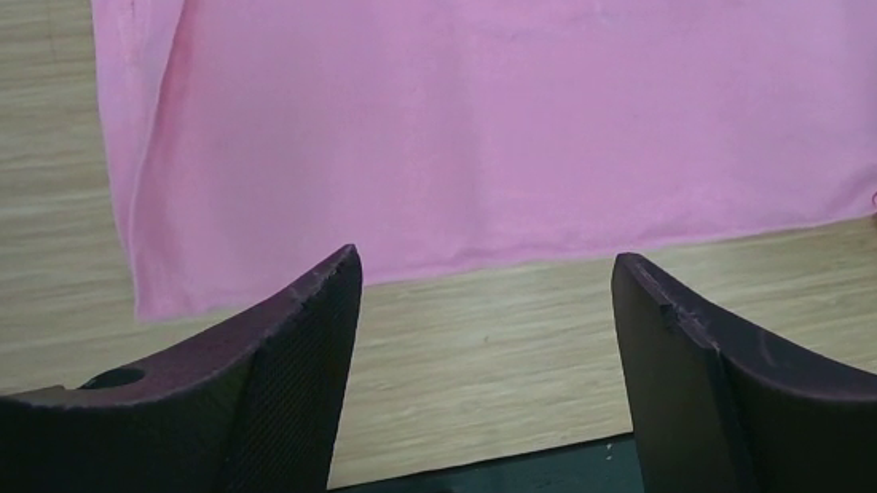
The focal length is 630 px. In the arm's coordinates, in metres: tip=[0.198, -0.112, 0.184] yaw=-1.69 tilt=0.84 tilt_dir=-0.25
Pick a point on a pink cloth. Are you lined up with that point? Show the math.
Pink cloth: at (448, 37)
Going straight down, the gripper lands at: (444, 207)
Error right in the picture ≈ 0.003 m
Error up in the picture ≈ 0.085 m
Picture right, in the arm's axes = (cos(yaw), sin(yaw)) = (cos(-1.69), sin(-1.69)) = (-0.119, -0.993)
Picture up, in the arm's axes = (-sin(yaw), cos(yaw)) = (0.993, -0.119)
Move = error right × picture right + error up × picture up = 0.003 × (-0.119, -0.993) + 0.085 × (0.993, -0.119) = (0.084, -0.013) m
New position = tip + move = (0.198, -0.112) + (0.084, -0.013) = (0.282, -0.125) m
Length of the move = √(0.084² + (-0.013)²) = 0.085 m
Lined up (within 0.02 m)? 0.085 ≥ 0.02, so no
